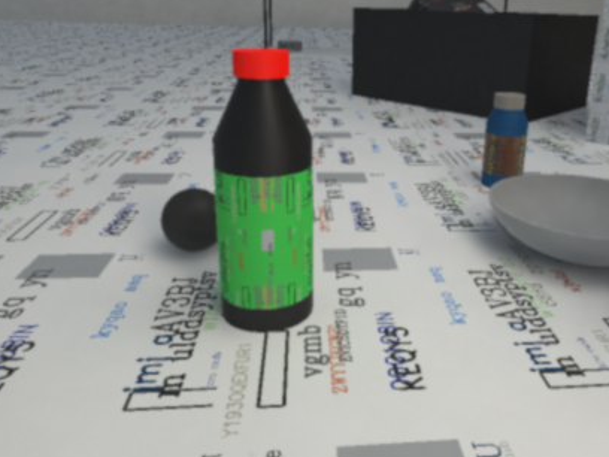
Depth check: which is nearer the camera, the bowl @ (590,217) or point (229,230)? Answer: That's point (229,230).
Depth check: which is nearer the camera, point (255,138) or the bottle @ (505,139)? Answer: That's point (255,138).
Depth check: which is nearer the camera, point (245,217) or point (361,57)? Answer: That's point (245,217).
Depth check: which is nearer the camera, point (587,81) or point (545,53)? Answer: That's point (545,53).
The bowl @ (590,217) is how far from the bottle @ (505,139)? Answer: About 12.0 centimeters, straight-line.
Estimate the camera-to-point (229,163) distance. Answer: I'd say 30.2 centimeters.
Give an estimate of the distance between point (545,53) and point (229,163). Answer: 74.5 centimeters
